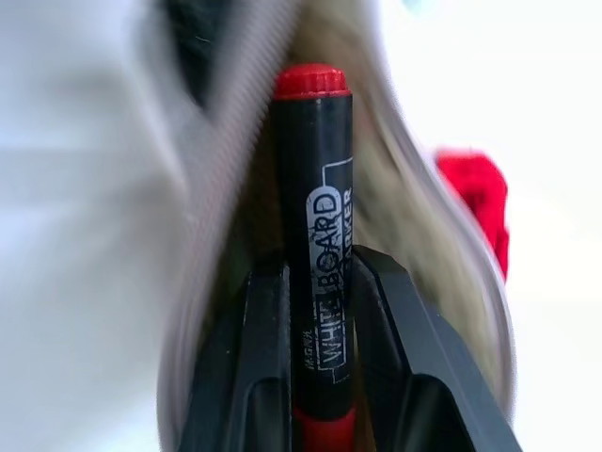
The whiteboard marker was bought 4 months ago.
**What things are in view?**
A black and red whiteboard marker, dark gripper fingers, a blurry pale-rimmed opening, a red object and white surfaces are in view.

**Camera distance of the point at (x=435, y=348)?**
62 mm

**Depth estimate for the marker near (x=315, y=188), please.**
84 mm

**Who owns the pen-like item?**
I can't tell who owns it from the photo.

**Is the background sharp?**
No, it's blurry.

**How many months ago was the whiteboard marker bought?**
The whiteboard marker was bought 4 months ago.

